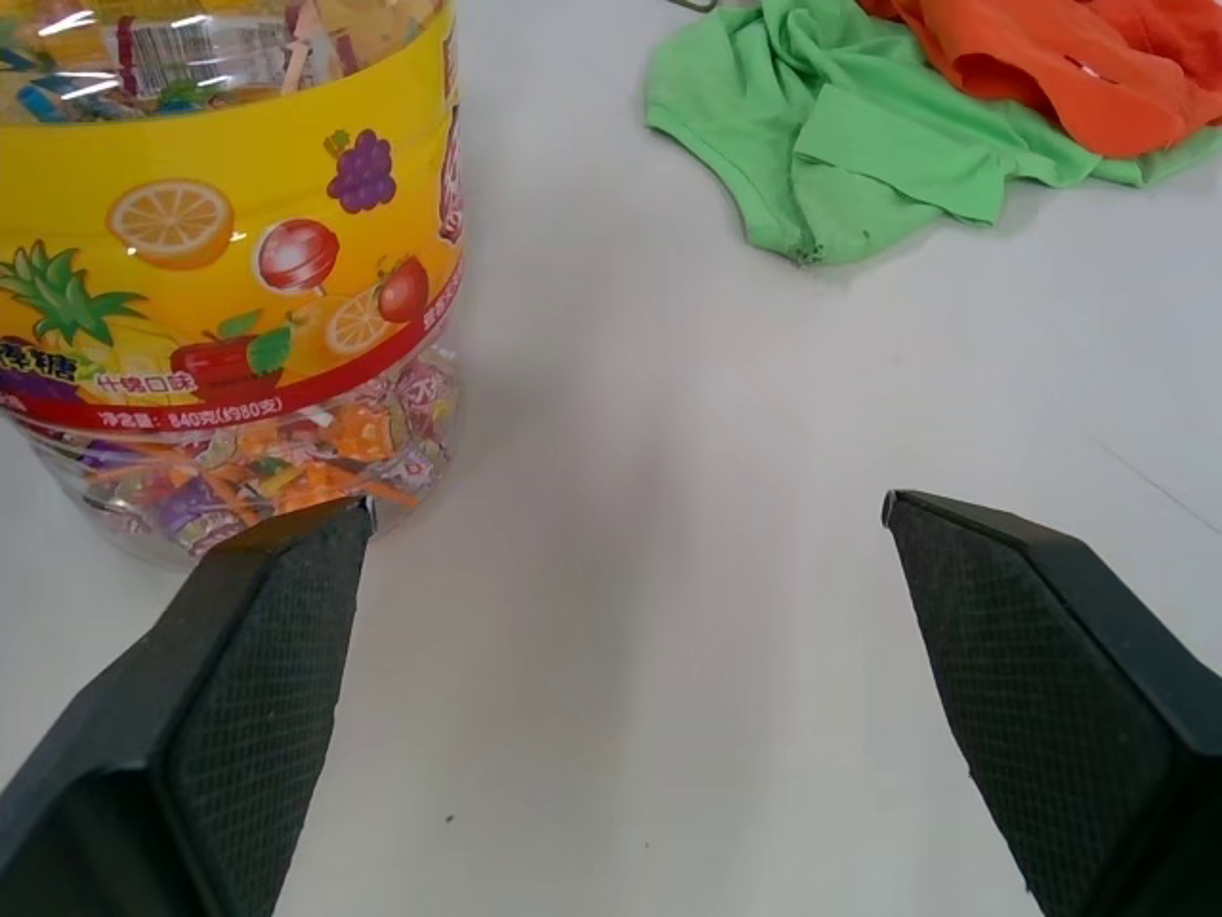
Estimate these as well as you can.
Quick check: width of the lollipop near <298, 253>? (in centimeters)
I'd estimate 1.6 centimeters.
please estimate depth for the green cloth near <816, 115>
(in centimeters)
Roughly 42.5 centimeters.
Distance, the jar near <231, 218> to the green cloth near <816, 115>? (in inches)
~14.7 inches
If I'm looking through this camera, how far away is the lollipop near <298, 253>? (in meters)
The camera is 0.160 meters from the lollipop near <298, 253>.
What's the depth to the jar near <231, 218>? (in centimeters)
Maybe 14.6 centimeters.
